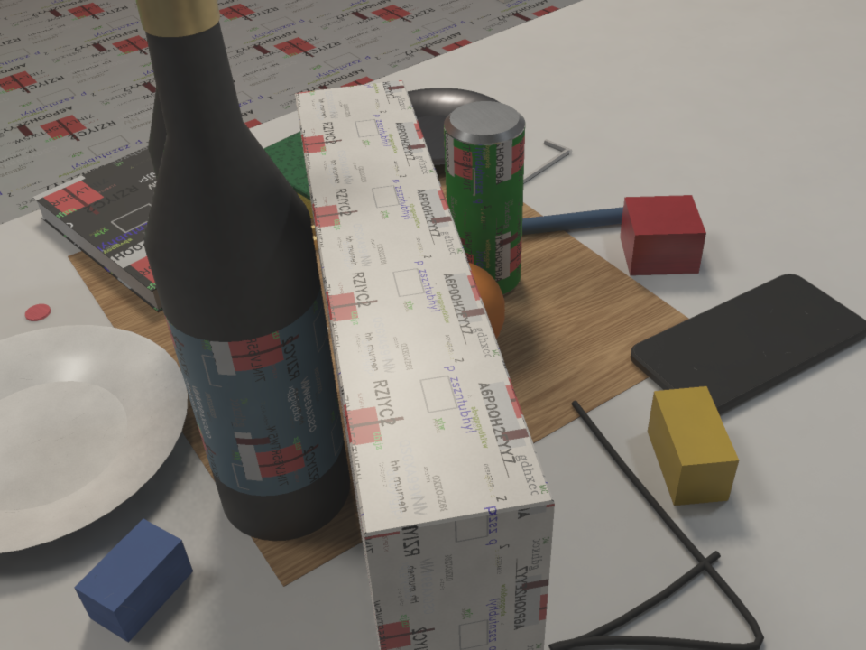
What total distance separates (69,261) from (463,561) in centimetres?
55.1

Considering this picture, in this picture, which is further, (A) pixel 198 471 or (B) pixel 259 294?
(A) pixel 198 471

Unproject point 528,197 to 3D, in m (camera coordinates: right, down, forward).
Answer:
(0.079, -0.106, 0.770)

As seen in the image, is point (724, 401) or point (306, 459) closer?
point (306, 459)

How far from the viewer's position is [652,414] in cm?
55.3

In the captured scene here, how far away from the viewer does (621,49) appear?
975 millimetres

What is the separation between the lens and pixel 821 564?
49.3cm

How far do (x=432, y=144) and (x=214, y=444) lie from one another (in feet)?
1.425

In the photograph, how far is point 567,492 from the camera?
1.757 feet

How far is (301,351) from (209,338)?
45mm

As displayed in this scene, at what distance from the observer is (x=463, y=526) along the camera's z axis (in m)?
0.267

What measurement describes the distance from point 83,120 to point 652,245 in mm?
2056

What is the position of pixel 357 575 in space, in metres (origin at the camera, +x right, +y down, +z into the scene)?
(-0.041, 0.135, 0.499)

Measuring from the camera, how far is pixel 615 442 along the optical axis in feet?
1.846

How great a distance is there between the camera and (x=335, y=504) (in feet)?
1.715

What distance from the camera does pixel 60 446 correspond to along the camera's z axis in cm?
57.2

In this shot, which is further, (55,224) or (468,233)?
(55,224)
